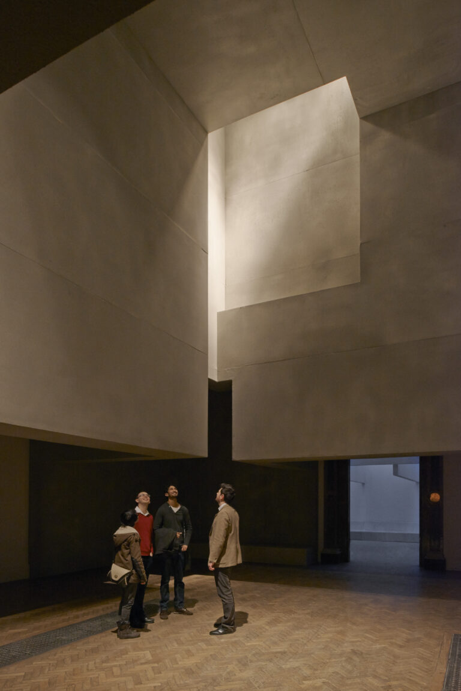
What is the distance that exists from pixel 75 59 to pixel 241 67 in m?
2.78

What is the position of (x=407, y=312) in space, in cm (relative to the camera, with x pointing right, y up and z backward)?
(251, 47, -786)

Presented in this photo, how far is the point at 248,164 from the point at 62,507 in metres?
7.66

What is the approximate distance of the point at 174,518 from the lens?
22.8 ft

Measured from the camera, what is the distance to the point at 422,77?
26.8ft

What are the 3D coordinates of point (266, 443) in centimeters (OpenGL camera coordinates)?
(57, -156, -874)

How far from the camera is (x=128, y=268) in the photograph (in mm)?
7199

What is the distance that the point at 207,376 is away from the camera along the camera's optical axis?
895 centimetres

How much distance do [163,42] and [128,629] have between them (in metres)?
7.54

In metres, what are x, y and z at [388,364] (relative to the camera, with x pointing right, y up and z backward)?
(2.25, -0.27, -7.89)

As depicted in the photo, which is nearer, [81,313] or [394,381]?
[81,313]

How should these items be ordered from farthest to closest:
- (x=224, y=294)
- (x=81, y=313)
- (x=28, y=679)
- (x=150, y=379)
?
(x=224, y=294) → (x=150, y=379) → (x=81, y=313) → (x=28, y=679)

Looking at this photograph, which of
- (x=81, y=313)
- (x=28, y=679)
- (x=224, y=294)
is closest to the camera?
(x=28, y=679)

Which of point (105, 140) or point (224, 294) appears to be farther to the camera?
point (224, 294)

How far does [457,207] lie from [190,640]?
6.48 metres

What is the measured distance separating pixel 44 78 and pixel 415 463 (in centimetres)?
1608

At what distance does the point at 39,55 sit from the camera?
1.69m

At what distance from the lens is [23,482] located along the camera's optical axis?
10.2m

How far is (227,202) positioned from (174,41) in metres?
3.34

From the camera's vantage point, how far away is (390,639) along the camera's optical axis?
580cm

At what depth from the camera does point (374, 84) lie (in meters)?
8.36

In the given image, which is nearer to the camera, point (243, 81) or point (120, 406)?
point (120, 406)

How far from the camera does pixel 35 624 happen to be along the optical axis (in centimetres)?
659
